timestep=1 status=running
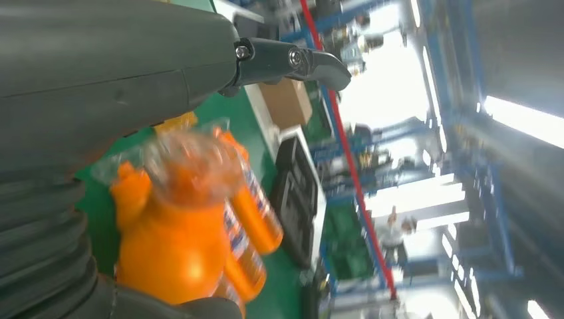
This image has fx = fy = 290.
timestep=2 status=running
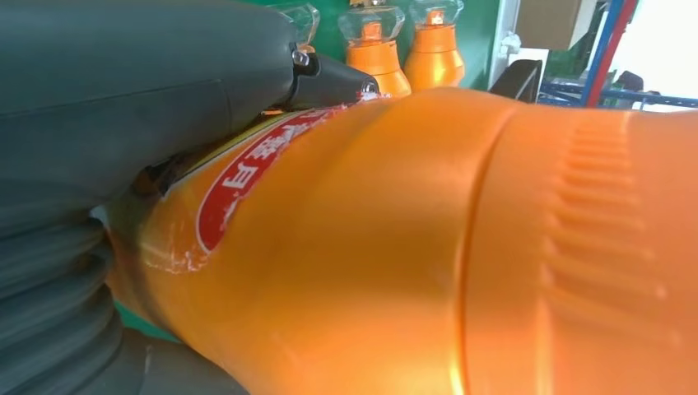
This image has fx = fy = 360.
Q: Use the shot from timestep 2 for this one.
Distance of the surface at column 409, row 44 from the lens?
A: 54.3 centimeters
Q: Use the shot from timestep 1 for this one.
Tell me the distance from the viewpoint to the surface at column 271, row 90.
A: 108.8 centimeters
